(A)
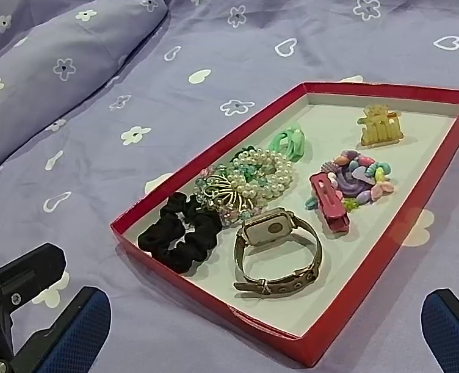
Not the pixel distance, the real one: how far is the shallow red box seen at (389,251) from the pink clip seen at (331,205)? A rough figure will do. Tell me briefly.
Somewhere around 61 millimetres.
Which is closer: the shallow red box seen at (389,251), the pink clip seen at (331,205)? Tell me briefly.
The shallow red box, by the look of it.
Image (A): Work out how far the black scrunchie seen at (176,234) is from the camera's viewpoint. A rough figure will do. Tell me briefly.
300 millimetres or so.
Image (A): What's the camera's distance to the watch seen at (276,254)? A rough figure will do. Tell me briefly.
Looks like 259 millimetres.
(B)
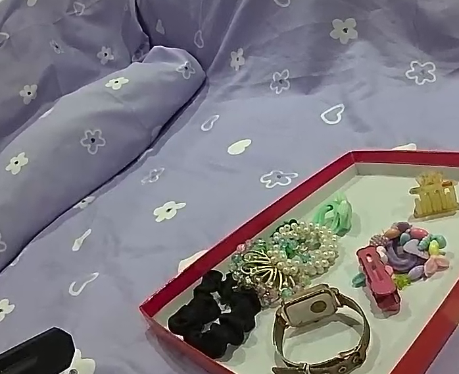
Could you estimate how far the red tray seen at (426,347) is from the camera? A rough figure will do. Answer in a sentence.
The depth is 169 millimetres.
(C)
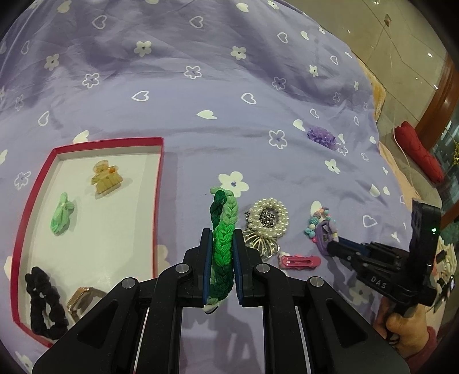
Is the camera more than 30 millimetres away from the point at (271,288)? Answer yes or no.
yes
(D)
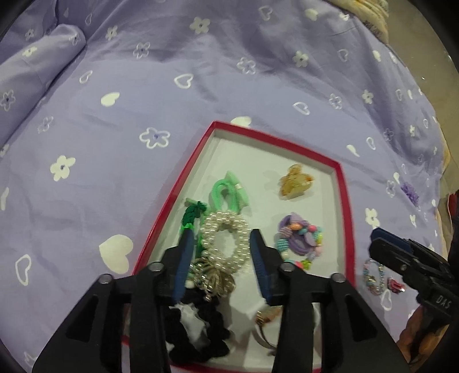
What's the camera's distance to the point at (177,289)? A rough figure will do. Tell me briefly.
Depth: 70 millimetres.
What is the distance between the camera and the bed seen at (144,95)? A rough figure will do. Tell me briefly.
Roughly 260 millimetres.
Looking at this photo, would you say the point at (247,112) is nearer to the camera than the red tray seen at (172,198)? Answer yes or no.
no
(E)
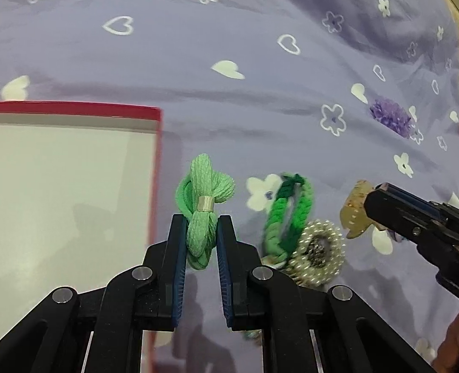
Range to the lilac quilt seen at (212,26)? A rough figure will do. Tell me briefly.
About 300 millimetres from the camera.
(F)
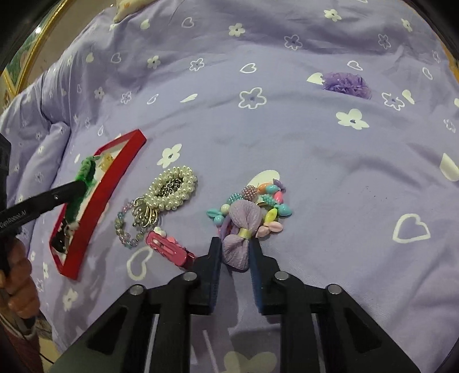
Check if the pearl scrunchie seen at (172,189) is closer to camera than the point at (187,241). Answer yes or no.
no
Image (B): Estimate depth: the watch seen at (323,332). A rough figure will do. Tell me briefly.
About 235 millimetres from the camera.
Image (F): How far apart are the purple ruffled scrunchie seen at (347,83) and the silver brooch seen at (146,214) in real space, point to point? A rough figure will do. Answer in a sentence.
It comes to 313 millimetres.
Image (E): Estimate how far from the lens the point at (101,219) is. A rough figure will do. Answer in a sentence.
It's roughly 180 millimetres from the lens.
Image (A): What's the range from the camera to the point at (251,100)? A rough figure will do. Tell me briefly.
Close to 475 millimetres.
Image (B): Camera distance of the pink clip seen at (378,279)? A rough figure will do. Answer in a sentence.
The pink clip seen at (378,279) sits about 239 millimetres away.
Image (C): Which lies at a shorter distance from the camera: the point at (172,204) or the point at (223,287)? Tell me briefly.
The point at (223,287), it seems.
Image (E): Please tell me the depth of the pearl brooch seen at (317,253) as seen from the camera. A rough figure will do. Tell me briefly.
Around 214 millimetres.
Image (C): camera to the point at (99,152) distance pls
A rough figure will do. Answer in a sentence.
The depth is 230 millimetres.
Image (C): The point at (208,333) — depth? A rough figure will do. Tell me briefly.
Roughly 129 millimetres from the viewpoint.
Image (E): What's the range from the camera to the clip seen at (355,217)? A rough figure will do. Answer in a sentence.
The camera is 166 millimetres from the clip seen at (355,217).
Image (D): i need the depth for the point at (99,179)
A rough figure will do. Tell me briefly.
Estimated at 175 millimetres.
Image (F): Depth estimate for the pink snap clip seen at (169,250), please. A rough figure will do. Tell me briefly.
Looks like 143 millimetres.
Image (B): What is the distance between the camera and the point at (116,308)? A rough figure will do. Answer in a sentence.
It's 350 millimetres away.
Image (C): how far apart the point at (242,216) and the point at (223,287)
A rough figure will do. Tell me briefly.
Close to 128 millimetres.
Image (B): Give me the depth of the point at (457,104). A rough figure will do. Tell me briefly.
Roughly 440 millimetres from the viewpoint.
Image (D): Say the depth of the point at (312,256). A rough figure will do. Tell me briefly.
169 millimetres from the camera.
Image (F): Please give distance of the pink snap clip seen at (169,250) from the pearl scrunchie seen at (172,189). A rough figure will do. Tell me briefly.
70 millimetres or so.
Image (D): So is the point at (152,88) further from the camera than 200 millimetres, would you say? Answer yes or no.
yes
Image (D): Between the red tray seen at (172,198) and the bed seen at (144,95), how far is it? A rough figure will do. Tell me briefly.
roughly 215 millimetres
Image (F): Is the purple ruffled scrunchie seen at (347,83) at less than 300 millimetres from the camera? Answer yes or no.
yes
